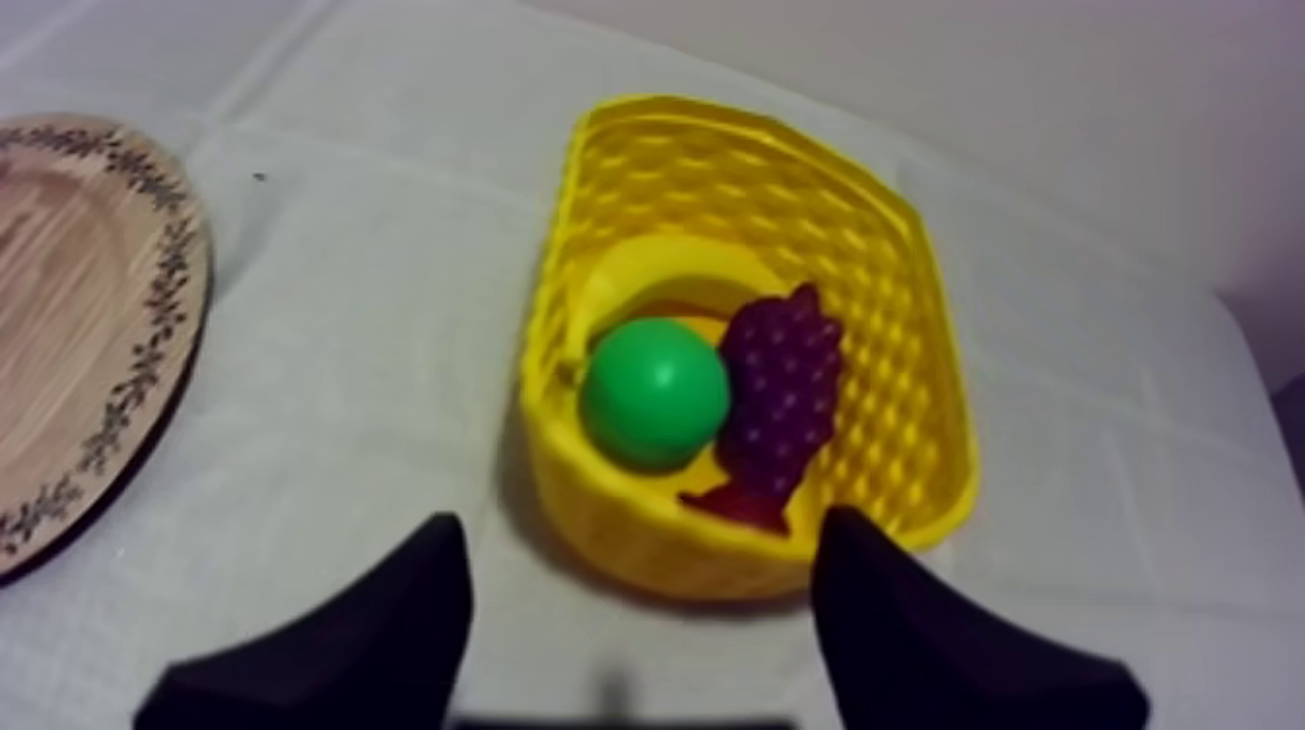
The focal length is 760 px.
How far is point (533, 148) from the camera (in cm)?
44.4
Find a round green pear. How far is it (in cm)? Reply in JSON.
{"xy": [657, 393], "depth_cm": 29.0}
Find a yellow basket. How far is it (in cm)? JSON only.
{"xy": [915, 331], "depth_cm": 34.3}
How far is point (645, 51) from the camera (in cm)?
54.1
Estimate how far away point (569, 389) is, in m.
0.323
